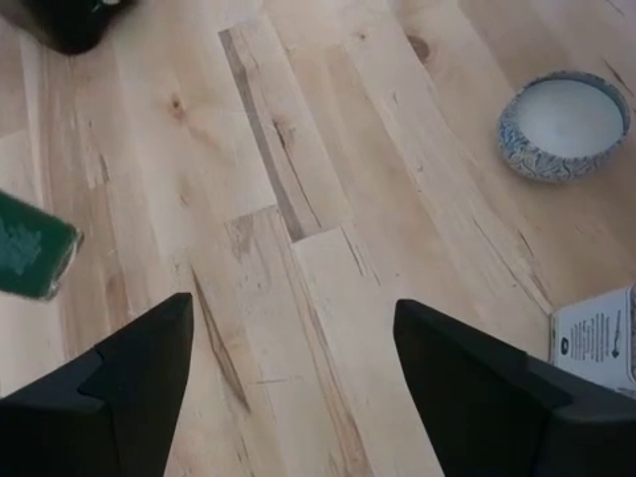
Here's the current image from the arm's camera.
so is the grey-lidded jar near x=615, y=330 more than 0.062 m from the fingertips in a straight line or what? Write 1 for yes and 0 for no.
1

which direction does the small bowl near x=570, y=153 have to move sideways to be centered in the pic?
Left.

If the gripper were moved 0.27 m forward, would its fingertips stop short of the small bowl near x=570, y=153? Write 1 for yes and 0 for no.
0

